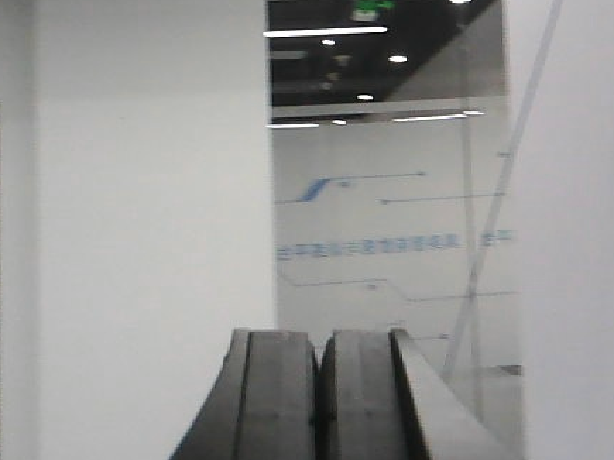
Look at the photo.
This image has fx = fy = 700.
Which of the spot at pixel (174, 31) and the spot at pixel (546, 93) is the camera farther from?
The spot at pixel (174, 31)

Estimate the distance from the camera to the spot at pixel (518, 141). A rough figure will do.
1.5 m

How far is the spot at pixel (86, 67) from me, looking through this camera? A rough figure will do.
3.1 m

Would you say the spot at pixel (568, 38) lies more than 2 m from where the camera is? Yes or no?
No

